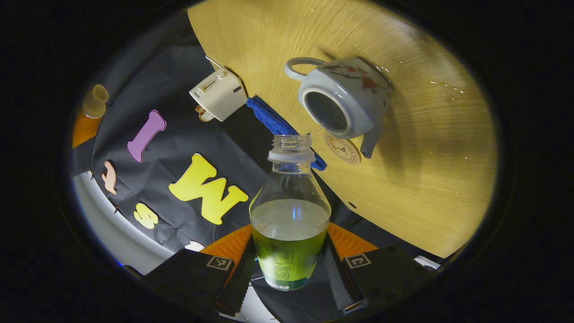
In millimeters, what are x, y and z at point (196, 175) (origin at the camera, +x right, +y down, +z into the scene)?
(-410, 55, 552)

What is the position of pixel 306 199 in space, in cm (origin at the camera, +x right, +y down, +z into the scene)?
(1.3, 2.7, 9.2)

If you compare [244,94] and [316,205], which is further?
[244,94]

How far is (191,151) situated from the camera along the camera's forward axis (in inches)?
20.82

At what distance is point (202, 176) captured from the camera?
55.8cm

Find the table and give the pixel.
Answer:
[448, 85]

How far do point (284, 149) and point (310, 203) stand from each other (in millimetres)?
46

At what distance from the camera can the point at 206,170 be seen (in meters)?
0.557

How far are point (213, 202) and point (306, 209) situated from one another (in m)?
0.641

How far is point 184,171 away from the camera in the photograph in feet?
1.764

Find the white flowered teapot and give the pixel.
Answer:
(345, 96)

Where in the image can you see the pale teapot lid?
(95, 101)

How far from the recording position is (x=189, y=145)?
1.701ft

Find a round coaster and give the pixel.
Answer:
(343, 149)

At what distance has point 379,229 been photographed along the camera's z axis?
648 millimetres

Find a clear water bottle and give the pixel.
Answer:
(289,224)

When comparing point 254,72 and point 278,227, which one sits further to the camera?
point 254,72

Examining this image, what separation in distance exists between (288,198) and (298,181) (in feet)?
0.048

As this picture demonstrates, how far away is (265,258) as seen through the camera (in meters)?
0.094

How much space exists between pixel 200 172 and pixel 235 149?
0.675 ft

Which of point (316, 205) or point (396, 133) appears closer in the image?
point (316, 205)
